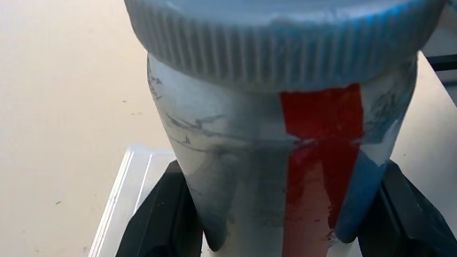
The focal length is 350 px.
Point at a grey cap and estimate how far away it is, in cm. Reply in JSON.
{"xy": [252, 11], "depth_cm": 4.9}
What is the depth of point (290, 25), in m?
0.049
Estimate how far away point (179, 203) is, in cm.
9.2
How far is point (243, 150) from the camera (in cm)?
6.3
